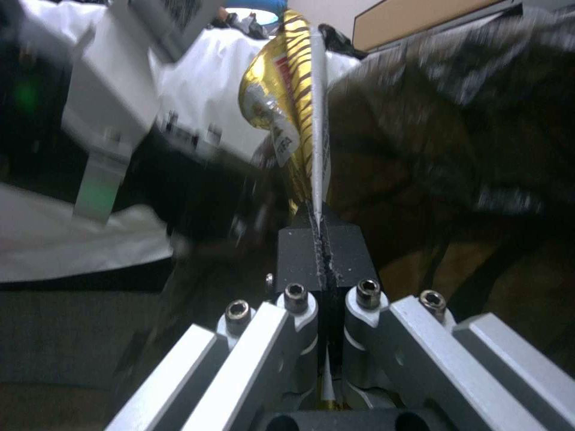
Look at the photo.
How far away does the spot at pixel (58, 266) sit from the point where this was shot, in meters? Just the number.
0.418
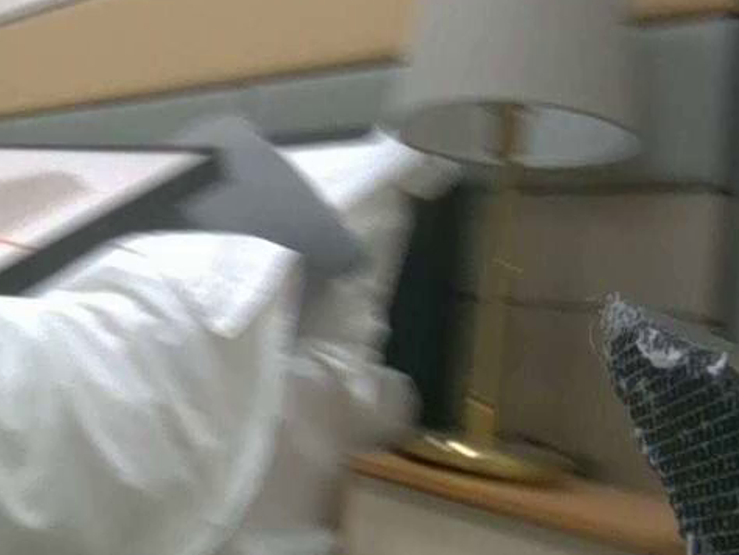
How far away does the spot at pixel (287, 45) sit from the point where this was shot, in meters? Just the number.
1.429
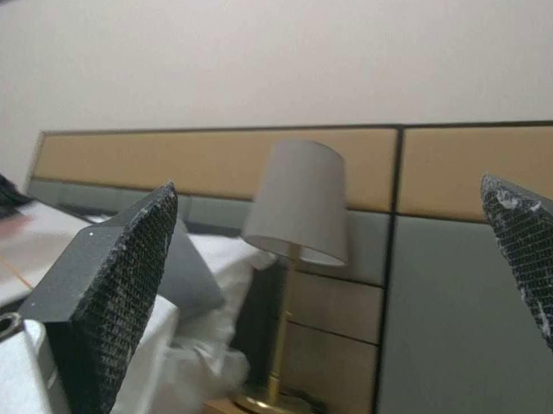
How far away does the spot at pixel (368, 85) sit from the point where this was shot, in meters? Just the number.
1.310
